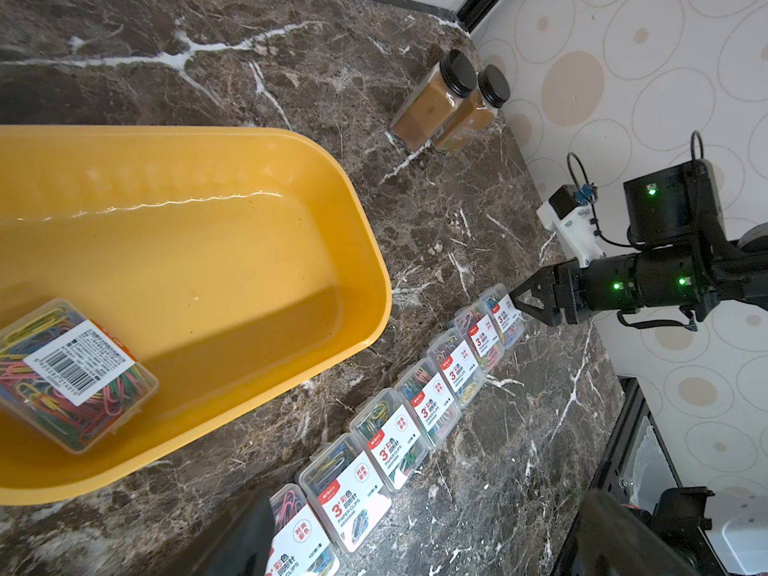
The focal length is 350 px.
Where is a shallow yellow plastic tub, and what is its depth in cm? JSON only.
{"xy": [199, 234], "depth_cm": 26.3}
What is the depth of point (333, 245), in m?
0.309
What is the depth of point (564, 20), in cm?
57.6
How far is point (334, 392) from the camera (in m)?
0.306
